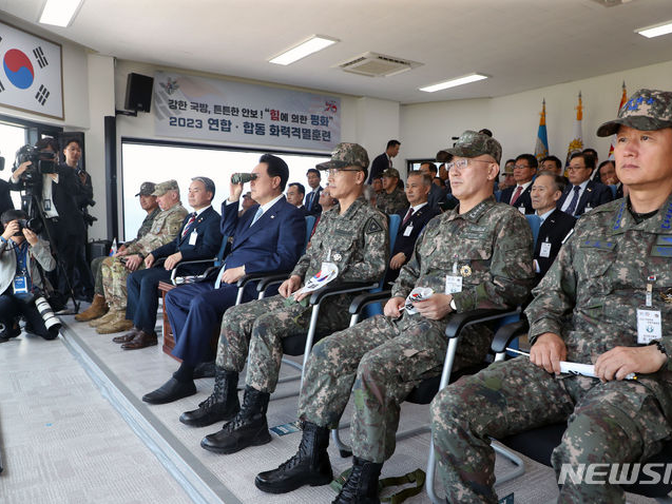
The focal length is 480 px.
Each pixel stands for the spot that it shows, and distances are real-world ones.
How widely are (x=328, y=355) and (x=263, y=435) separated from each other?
59 cm

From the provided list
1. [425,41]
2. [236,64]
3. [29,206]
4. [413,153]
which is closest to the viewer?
[29,206]

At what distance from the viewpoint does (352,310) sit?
194 cm

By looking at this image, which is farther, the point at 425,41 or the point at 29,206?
the point at 425,41

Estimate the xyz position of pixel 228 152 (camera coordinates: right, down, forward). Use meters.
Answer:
(-1.72, -1.59, 7.75)

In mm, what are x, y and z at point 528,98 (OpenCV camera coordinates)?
(3211, -2565, 8098)

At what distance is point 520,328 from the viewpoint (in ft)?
4.85

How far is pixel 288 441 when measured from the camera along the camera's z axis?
2.11m

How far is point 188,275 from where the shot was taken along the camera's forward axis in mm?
3648

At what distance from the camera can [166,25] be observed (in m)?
5.16

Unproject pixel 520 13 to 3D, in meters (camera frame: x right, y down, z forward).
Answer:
(1.82, -2.35, 4.77)

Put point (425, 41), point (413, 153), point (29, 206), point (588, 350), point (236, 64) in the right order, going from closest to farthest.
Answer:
point (588, 350)
point (29, 206)
point (425, 41)
point (236, 64)
point (413, 153)

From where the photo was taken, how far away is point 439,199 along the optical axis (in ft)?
18.8

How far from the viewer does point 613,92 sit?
6.95m

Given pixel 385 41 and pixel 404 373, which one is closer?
pixel 404 373

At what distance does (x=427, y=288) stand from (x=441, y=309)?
0.30ft

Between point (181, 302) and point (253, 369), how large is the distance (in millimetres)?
1053

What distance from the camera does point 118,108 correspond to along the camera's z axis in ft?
21.2

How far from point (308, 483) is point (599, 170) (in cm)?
501

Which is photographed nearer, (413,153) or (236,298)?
(236,298)

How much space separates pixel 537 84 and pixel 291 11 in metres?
4.70

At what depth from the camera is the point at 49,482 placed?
71.9 inches

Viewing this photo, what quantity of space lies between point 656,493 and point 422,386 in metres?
0.68
